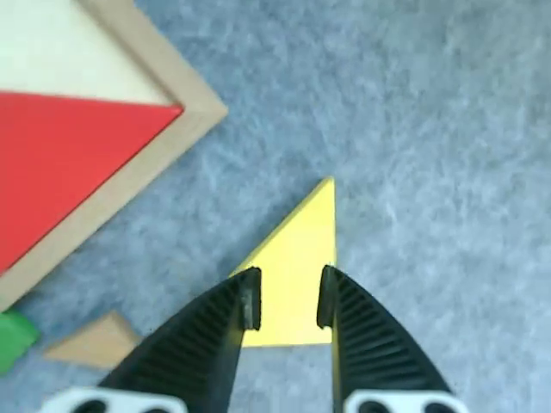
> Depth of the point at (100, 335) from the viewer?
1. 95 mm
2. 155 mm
2. 155 mm
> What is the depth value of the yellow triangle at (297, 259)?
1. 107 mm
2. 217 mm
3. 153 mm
3. 153 mm
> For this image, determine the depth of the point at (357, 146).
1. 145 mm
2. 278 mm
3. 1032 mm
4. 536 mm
1. 145 mm
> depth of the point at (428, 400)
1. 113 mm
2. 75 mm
2. 75 mm
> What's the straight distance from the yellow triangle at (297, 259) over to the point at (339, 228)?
21 mm.
